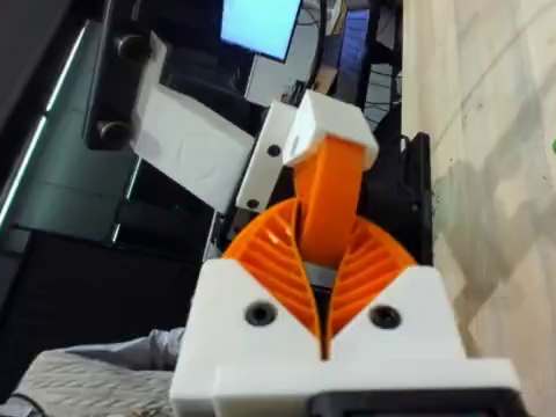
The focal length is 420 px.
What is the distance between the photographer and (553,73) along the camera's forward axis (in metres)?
0.290

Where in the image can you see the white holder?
[323,127]

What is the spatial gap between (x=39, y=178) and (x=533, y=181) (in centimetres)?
432.6

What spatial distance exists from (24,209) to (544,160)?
14.219 feet

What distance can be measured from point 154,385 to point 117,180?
3512 millimetres

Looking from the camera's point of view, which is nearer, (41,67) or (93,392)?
(93,392)

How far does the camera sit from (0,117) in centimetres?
224.9

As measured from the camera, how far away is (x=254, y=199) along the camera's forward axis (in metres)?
0.284

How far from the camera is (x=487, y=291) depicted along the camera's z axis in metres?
0.305

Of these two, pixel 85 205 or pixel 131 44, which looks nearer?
pixel 131 44

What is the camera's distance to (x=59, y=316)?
1.742 m

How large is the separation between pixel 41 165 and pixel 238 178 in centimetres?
423.7

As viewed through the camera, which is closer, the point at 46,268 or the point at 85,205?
the point at 46,268

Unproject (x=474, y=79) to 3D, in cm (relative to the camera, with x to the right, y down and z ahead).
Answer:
(19.1, -12.6, 39.8)

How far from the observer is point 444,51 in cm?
48.1

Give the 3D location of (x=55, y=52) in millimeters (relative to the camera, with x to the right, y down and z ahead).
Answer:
(-1288, -907, 2551)

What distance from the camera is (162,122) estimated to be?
0.989ft

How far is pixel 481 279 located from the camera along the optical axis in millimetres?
314
